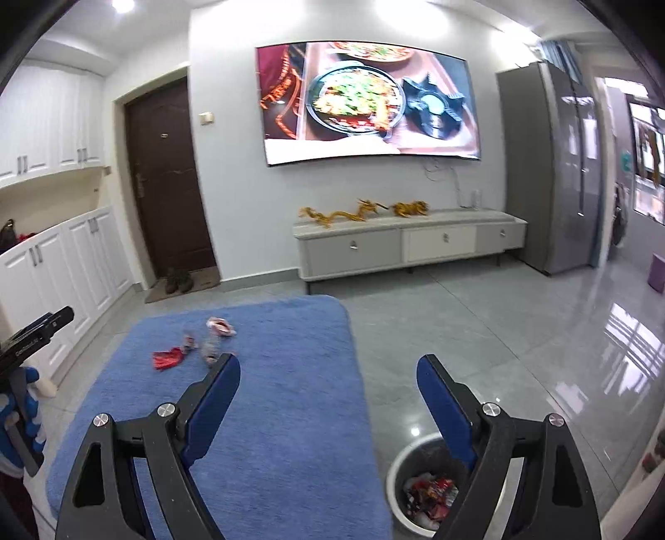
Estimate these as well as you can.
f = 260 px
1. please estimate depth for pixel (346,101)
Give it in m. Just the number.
1.26
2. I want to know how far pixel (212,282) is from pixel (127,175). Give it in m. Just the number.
1.41
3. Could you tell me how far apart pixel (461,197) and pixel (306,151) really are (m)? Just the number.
1.22
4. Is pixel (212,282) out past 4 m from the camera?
no
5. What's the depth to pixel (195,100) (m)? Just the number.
1.17
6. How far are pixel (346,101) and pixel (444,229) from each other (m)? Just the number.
1.03
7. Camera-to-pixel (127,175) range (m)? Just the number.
1.67
